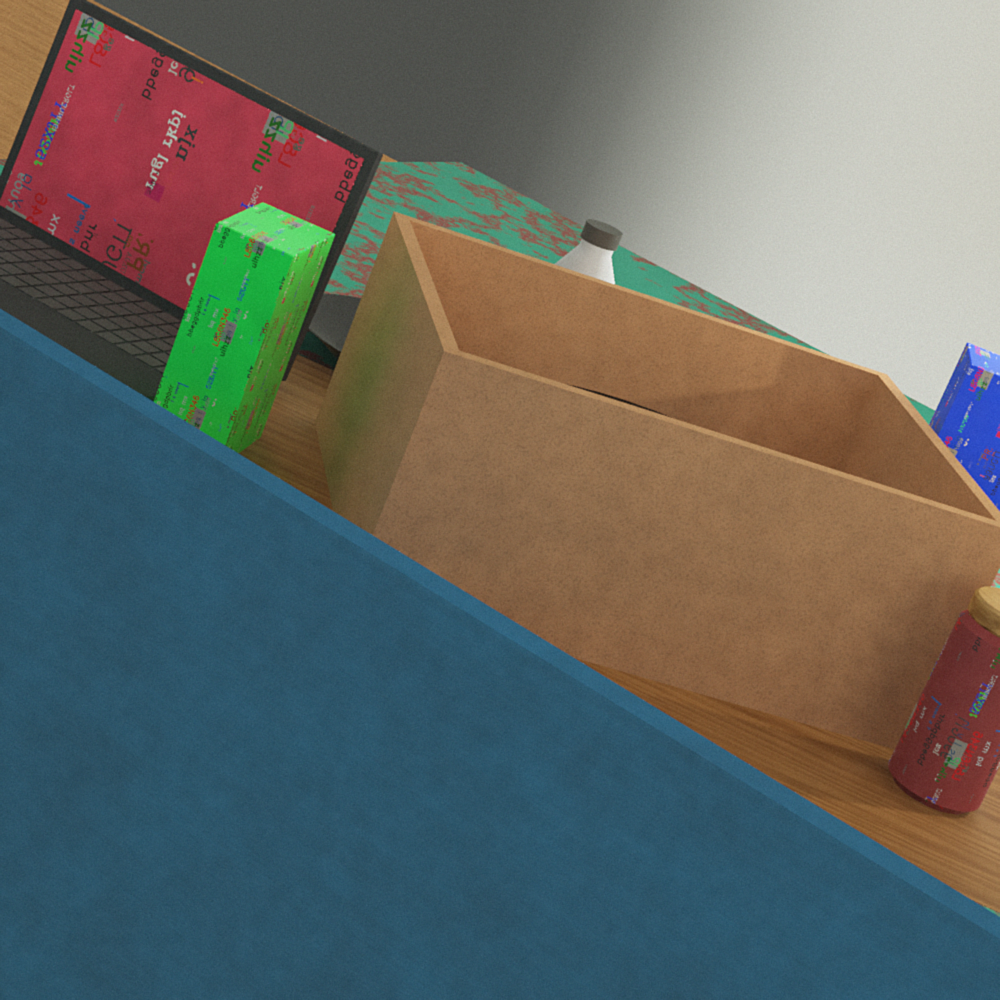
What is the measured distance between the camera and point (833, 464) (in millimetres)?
1918

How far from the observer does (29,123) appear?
1.975 meters

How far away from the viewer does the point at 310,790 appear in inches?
47.29

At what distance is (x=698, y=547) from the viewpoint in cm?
160.6

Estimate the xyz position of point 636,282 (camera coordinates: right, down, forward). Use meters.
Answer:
(0.143, -0.228, 2.639)

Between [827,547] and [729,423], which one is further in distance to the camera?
[729,423]

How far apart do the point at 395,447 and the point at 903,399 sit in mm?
456

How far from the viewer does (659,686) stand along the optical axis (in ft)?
5.358

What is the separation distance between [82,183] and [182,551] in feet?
2.621

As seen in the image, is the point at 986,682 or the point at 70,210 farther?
the point at 70,210

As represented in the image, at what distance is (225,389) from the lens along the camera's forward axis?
1.676m

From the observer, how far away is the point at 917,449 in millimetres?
1789

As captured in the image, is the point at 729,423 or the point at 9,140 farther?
the point at 9,140

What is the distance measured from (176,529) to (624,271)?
4.896 ft

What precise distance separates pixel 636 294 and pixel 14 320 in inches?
26.17

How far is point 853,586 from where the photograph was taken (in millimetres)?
1633

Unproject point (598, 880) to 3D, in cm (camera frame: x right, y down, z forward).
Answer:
(4.4, 17.1, 112.8)

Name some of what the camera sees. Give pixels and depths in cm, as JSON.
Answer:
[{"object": "laptop", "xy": [150, 189], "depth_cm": 192.9}]
